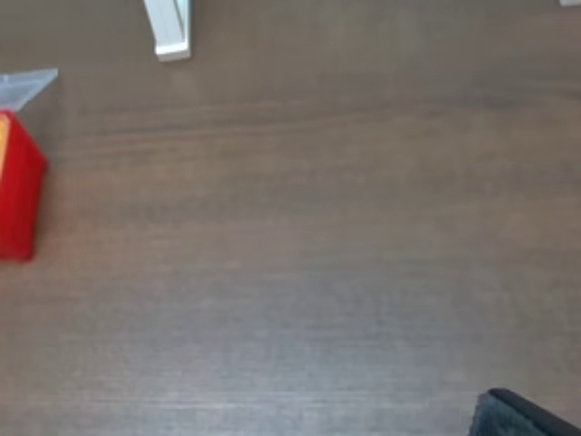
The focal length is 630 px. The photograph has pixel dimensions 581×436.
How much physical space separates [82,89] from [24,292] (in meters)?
0.166

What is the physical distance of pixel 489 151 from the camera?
41.1 centimetres

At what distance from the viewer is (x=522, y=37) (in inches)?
17.71

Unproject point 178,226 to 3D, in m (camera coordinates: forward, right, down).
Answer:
(0.404, -0.073, 0.006)

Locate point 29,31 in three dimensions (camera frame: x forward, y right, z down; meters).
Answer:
(0.499, -0.218, -0.157)

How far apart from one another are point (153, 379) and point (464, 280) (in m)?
0.184

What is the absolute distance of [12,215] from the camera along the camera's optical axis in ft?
1.238

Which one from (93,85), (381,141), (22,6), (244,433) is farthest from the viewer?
(22,6)

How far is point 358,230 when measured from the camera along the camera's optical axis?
0.394 m

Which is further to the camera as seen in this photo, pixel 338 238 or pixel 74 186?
pixel 74 186

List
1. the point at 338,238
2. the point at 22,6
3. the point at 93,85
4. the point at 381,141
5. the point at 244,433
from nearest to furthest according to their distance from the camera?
the point at 244,433
the point at 338,238
the point at 381,141
the point at 93,85
the point at 22,6

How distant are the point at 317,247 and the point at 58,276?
166mm

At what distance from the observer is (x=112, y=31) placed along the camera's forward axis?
1.607 ft

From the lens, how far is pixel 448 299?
1.215 feet

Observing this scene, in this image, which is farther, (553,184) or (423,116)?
(423,116)

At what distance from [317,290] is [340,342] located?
0.109 feet

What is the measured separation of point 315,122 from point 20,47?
258mm

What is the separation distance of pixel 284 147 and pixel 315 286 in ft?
0.328

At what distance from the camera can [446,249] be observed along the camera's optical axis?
38.4cm

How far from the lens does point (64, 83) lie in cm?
46.9

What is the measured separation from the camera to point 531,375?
349 mm

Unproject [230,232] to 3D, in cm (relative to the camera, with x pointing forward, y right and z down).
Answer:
(39.9, -3.9, 0.9)
